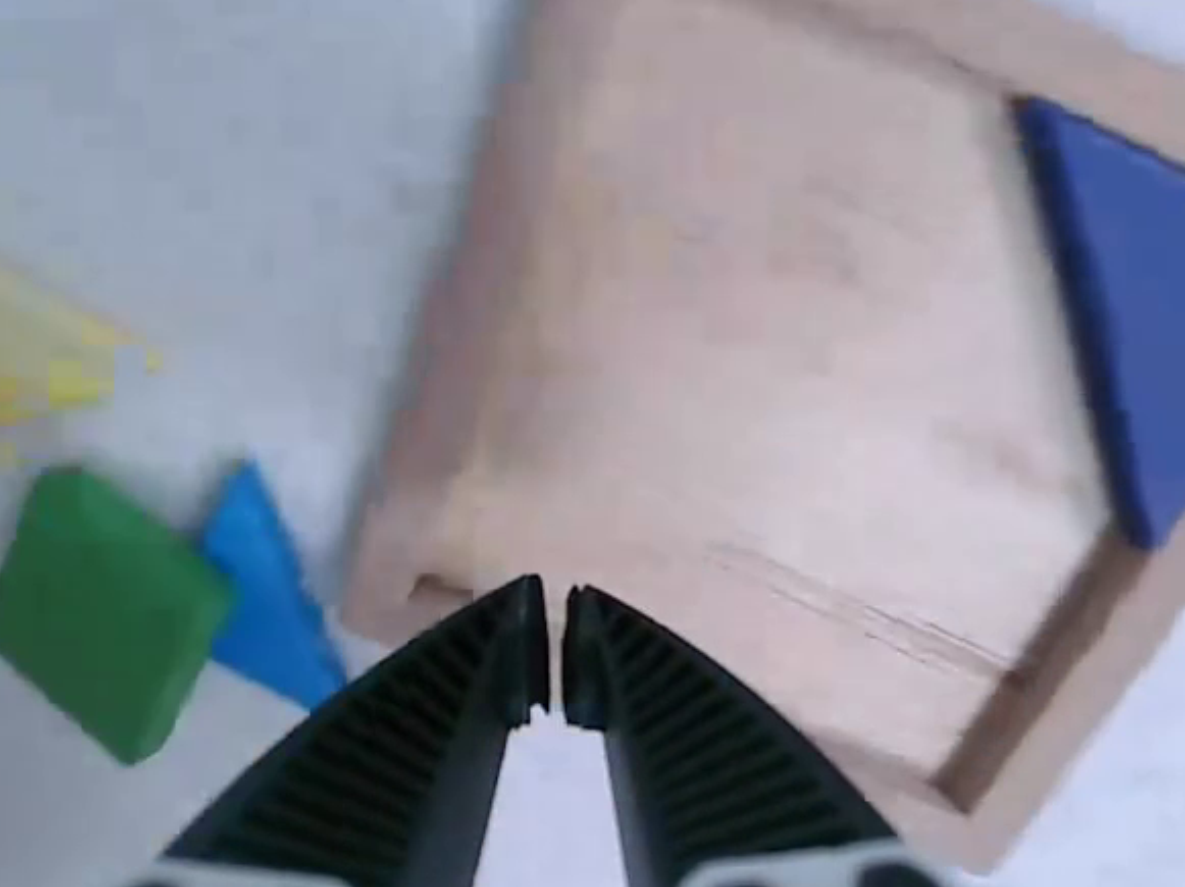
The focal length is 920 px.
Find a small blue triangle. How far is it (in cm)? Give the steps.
Location: (268, 600)
Endpoints: (211, 498), (296, 704)
Apparent size = √((296 - 211)² + (704 - 498)²) = 223 px
True size ≈ 3.7 cm
Distance from the camera = focal length × true size / apparent size = 920 × 3.7 / 223 = 15.3 cm
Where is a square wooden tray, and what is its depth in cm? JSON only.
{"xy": [735, 394], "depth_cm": 14.3}
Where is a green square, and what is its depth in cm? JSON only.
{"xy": [92, 608], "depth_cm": 14.5}
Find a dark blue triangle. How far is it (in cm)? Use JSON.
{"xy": [1132, 333], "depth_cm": 13.3}
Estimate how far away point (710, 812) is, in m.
0.087
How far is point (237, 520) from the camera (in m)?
0.146
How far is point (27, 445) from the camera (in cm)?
14.5
